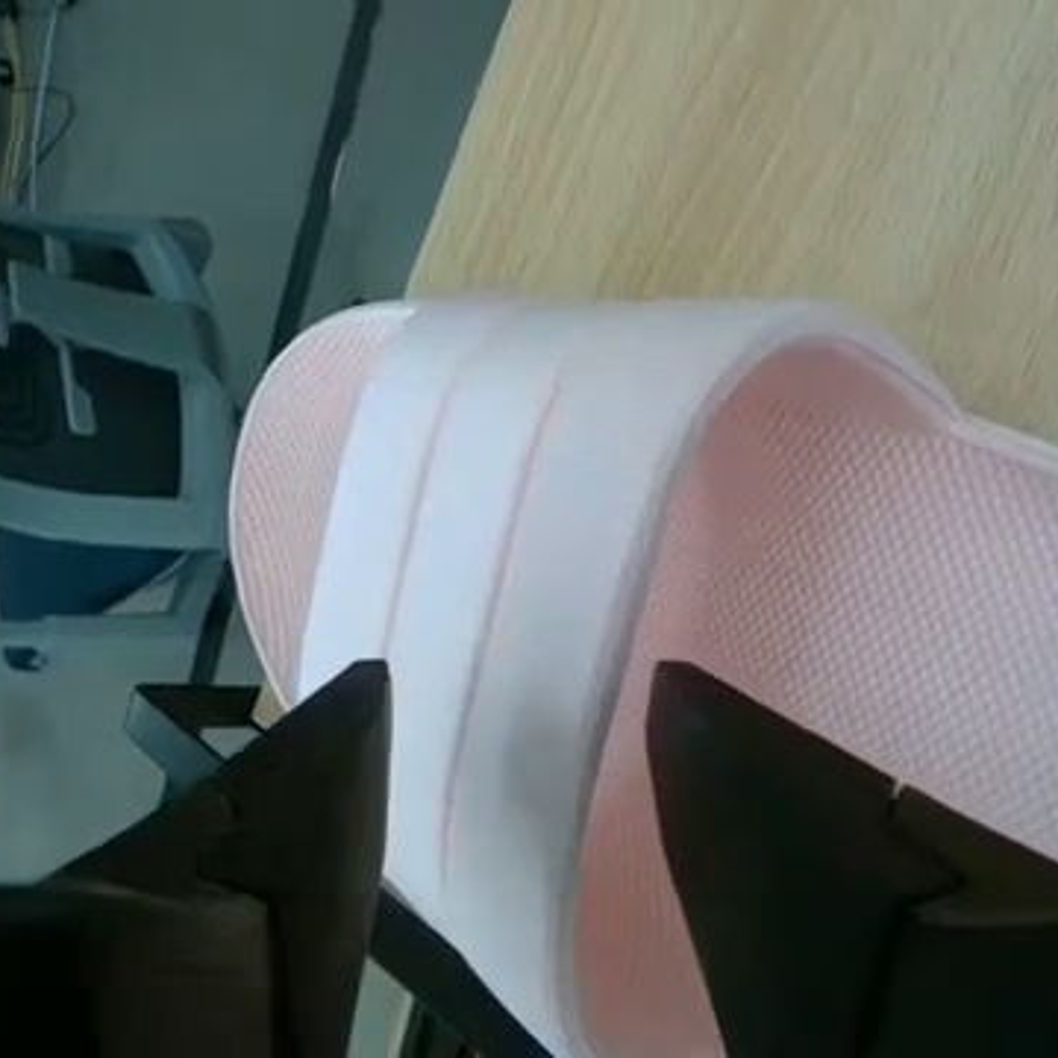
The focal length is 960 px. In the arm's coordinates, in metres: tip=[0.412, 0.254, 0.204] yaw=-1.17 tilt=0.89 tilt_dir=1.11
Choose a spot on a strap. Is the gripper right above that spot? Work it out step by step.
Strap: pixel (504, 530)
Where the gripper would land: (528, 705)
Error right in the image: about -0.003 m
Error up in the image: about 0.022 m
Image right, in the arm's axes = (cos(yaw), sin(yaw)) = (cos(-1.17), sin(-1.17)) = (0.390, -0.921)
Image up, in the arm's axes = (-sin(yaw), cos(yaw)) = (0.921, 0.390)
Move = error right * image right + error up * image up = -0.003 * (0.390, -0.921) + 0.022 * (0.921, 0.390) = (0.019, 0.011) m
New position = tip + move = (0.412, 0.254) + (0.019, 0.011) = (0.431, 0.265) m
Distance to move = sqrt(0.019^2 + 0.011^2) = 0.022 m
Lined up (within 0.02 m)? 0.022 >= 0.02, so no
